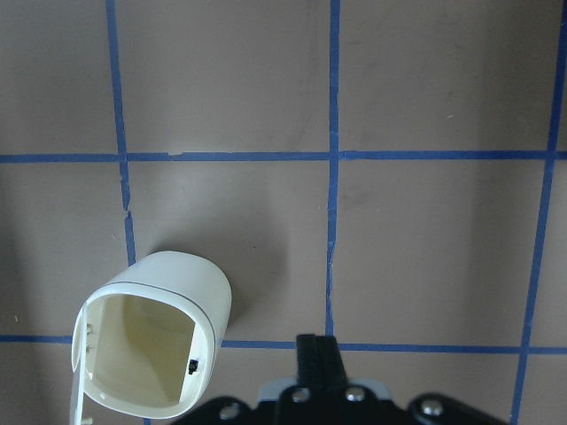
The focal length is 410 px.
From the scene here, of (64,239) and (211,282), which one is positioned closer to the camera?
(211,282)

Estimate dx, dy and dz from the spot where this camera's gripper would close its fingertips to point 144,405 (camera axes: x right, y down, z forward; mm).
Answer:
(-152, 132, 242)

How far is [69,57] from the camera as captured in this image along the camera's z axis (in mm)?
449

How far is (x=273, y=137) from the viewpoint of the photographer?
458 mm

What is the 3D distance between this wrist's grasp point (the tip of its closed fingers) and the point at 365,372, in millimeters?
396

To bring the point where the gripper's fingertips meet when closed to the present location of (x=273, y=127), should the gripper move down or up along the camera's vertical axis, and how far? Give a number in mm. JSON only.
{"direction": "up", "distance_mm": 151}

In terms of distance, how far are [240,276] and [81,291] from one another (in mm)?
204

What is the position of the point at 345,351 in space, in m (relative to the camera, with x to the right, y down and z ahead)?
(0.071, 0.178, 0.512)

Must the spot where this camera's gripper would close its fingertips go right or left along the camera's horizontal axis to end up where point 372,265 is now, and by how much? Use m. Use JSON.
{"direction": "right", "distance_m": 0.088}

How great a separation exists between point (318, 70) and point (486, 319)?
1.158 ft

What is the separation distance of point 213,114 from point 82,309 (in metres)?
0.238

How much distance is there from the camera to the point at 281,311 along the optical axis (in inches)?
19.88

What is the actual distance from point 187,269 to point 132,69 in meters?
0.227

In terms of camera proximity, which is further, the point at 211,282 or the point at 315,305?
the point at 315,305

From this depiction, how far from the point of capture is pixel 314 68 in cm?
43.9

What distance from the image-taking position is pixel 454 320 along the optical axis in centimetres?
49.4

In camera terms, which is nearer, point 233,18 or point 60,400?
point 233,18

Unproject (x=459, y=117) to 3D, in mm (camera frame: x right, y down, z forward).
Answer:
(184, -100, 442)

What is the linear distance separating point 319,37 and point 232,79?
0.336 feet

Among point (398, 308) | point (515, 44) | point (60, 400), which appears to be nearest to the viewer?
point (515, 44)

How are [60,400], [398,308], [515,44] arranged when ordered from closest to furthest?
[515,44] → [398,308] → [60,400]

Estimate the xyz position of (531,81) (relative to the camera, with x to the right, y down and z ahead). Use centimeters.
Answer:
(25.5, -13.5, 42.9)

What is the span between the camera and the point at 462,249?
474 millimetres

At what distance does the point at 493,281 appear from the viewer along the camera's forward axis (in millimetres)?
481

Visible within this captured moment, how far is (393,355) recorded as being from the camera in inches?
20.06

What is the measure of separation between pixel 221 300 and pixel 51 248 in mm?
234

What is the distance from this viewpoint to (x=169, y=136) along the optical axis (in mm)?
464
